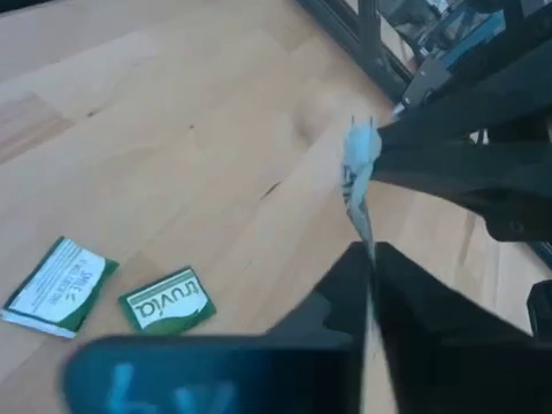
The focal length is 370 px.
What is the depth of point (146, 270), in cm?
25.3
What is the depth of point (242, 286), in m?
0.290
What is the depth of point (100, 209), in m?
0.252
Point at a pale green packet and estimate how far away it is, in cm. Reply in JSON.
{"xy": [48, 305], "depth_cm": 21.0}
